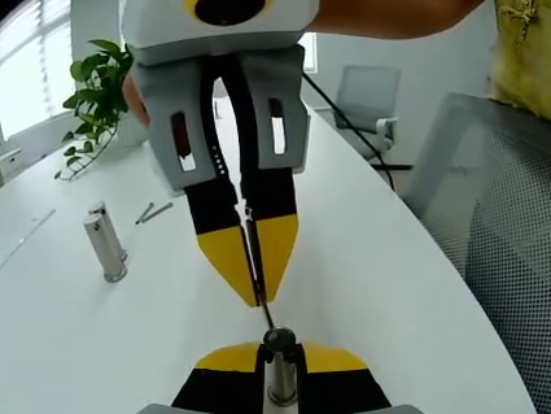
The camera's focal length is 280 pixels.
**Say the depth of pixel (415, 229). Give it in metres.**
0.272 metres.

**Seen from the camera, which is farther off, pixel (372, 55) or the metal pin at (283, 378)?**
Pixel (372, 55).

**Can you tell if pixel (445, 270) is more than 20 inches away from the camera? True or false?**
False.

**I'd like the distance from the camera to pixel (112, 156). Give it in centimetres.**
65.8 centimetres.

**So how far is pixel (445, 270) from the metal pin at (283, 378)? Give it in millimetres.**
180 millimetres.

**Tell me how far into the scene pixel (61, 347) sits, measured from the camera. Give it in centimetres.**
14.9 centimetres.

